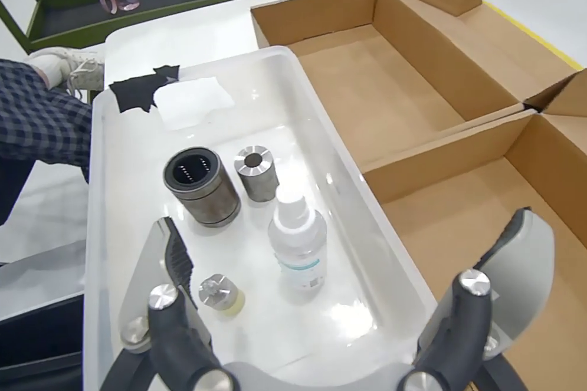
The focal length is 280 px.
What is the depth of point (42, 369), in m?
0.481
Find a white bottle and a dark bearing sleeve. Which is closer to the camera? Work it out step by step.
White bottle: at (297, 242), depth ≈ 17.3 cm
Dark bearing sleeve: at (200, 188), depth ≈ 24.1 cm
Compare the depths: 17.3 < 24.1
Closer: white bottle
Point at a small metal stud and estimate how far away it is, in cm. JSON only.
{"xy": [219, 293], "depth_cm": 22.0}
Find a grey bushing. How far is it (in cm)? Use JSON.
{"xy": [256, 173], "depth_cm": 27.1}
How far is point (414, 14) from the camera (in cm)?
39.3
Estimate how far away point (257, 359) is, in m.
0.237
